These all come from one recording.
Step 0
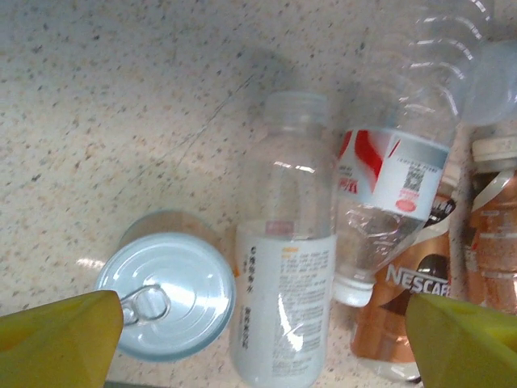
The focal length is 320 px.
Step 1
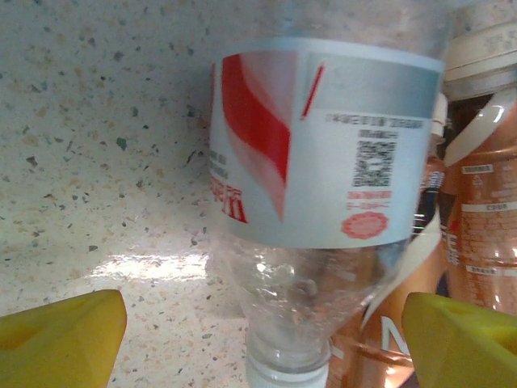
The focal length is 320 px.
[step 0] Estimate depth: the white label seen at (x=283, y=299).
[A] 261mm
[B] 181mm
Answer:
[B] 181mm
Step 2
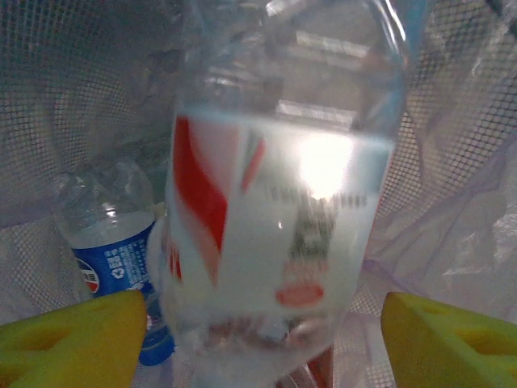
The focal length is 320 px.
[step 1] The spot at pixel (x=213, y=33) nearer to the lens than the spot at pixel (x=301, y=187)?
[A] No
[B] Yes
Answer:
[A] No
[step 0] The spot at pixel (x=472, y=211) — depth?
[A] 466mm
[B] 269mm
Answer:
[B] 269mm
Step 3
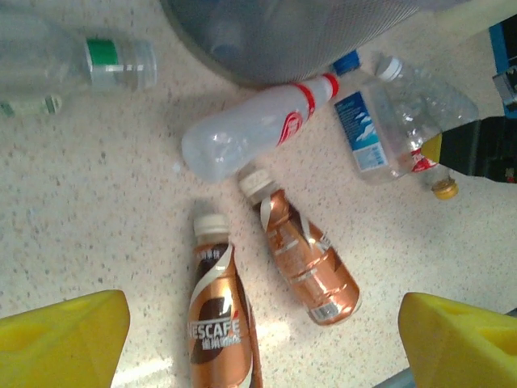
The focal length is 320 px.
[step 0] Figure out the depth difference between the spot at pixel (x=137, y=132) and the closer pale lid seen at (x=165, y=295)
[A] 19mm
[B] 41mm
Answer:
[B] 41mm
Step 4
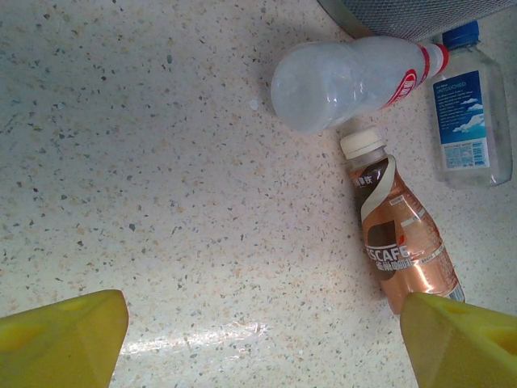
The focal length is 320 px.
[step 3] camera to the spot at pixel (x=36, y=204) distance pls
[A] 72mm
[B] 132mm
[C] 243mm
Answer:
[C] 243mm
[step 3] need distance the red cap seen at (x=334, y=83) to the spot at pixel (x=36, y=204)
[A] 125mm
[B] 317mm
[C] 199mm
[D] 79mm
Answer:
[B] 317mm
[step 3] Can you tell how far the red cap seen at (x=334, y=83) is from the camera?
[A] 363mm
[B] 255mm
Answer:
[A] 363mm
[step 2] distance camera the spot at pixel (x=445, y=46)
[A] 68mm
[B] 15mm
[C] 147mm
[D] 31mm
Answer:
[C] 147mm
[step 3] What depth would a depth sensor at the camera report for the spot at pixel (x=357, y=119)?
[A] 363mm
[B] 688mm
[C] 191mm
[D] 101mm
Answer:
[A] 363mm
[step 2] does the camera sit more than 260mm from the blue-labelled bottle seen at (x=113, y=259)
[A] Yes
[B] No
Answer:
[B] No
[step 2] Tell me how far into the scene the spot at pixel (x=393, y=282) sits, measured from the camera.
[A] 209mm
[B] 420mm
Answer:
[A] 209mm
